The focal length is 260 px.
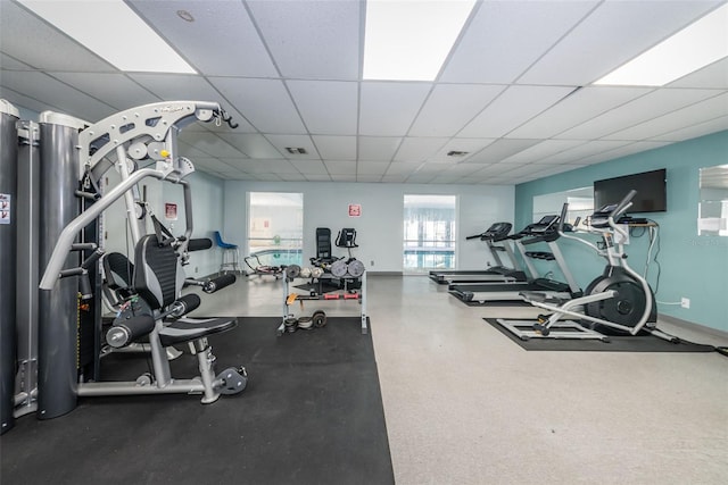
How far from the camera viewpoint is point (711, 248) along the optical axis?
3020mm

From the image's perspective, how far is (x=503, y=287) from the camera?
16.3 ft

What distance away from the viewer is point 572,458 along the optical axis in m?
1.37

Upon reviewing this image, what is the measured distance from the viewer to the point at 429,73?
2.01 metres

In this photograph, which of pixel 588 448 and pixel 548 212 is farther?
pixel 548 212

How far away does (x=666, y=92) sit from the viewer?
2.23m

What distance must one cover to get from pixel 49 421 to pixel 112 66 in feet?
8.13

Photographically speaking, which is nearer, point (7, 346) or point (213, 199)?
point (7, 346)

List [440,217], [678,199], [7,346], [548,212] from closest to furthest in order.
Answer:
1. [7,346]
2. [678,199]
3. [548,212]
4. [440,217]

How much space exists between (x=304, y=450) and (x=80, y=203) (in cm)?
204

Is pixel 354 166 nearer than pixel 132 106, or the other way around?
pixel 132 106

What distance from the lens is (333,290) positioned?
154 inches

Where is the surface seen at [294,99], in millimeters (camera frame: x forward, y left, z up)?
(2455, 670, 1372)

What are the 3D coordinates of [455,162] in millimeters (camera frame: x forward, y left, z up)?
(4664, -1666, 1448)

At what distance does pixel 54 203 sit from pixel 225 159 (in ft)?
11.1

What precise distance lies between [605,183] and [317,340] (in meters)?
5.09

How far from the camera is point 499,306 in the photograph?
166 inches

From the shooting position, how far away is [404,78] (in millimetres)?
2084

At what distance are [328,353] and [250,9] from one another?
8.50 ft

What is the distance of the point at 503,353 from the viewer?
2.52m

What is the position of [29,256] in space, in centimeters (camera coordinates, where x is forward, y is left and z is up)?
(152, 199, -8)

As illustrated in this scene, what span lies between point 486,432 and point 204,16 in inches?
118

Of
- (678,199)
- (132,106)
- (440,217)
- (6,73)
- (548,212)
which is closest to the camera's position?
(6,73)
